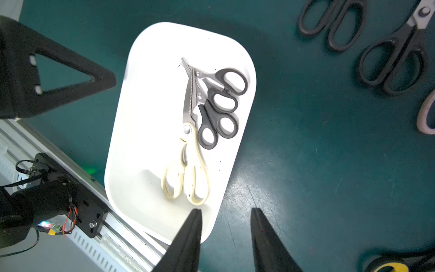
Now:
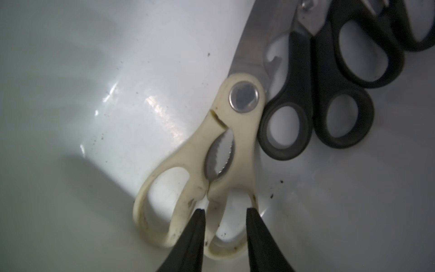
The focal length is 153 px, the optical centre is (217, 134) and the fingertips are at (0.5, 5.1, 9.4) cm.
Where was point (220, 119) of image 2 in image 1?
[183, 139]
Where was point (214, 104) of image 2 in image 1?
[180, 135]
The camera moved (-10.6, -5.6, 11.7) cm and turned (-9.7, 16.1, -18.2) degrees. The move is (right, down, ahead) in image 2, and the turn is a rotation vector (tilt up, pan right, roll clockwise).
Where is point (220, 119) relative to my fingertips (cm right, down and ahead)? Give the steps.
Same point in image 1: (183, 139)
Lens distortion: small
With the camera's turn undone = (183, 139) rotated by (9.7, -16.1, 18.2) degrees = (138, 93)
Disparity in x = 138 - 220 = -82 px
Pixels from centre = 138 - 217 = -79 px
Depth = (focal length * move right - pixels from centre * move ahead) / disparity = (153 * (-10.6) - (-79) * 11.7) / (-82) = (-1621.8 - (-924.3)) / (-82) = -697.5 / (-82) = 8.5 cm
Right of the camera = (x - centre x) * depth / focal length = (220 - 217) * 8.5 / 153 = 0.2 cm
Down from the camera = (y - centre y) * depth / focal length = (119 - 134) * 8.5 / 153 = -0.8 cm
Offset = (right, down, depth) - fingertips = (0.2, -0.8, 8.5) - (0.5, 5.1, 9.4) = (-0.3, -5.9, -0.9) cm
Would closing now pinch that exact spot? no
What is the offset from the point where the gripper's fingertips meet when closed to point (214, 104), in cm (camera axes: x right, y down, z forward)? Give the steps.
Same point in image 1: (180, 135)
Lens distortion: small
With the camera's turn undone = (180, 135) rotated by (9.7, -16.1, 18.2) degrees = (135, 87)
Disparity in x = 135 - 214 = -79 px
Pixels from centre = 135 - 217 = -82 px
Depth = (focal length * move right - pixels from centre * move ahead) / disparity = (153 * (-10.6) - (-82) * 11.7) / (-79) = (-1621.8 - (-959.4)) / (-79) = -662.4 / (-79) = 8.4 cm
Right of the camera = (x - centre x) * depth / focal length = (214 - 217) * 8.4 / 153 = -0.2 cm
Down from the camera = (y - centre y) * depth / focal length = (104 - 134) * 8.4 / 153 = -1.6 cm
Offset = (right, down, depth) - fingertips = (-0.2, -1.6, 8.4) - (0.5, 5.1, 9.4) = (-0.7, -6.7, -1.0) cm
Would closing now pinch that exact spot? no
